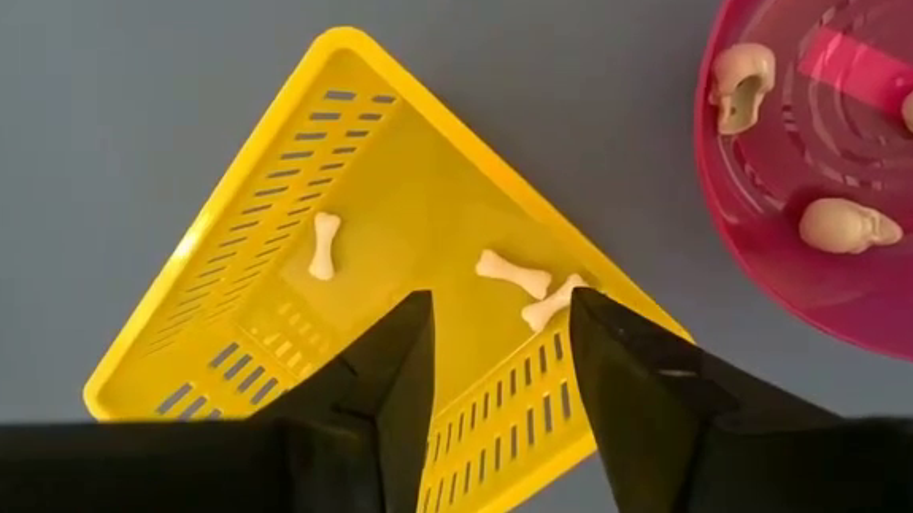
If the gripper were to line up with the pink bowl located at (897, 154), would it shift left or right?
Answer:
Right.
In the direction the gripper is pointing, how far off is the yellow tray located at (231, 343)? No need to be exact. Don't use digits.
Answer:
Three inches.
For alignment with the yellow tray located at (231, 343), how should the TCP move sideways and vertically in the tool frame? No need to be exact. Don't use digits.
Answer:
Four inches left / two inches down.
1 inch forward along the gripper axis — would that still leave it short of the pink bowl located at (897, 154)?
Answer:
Yes.
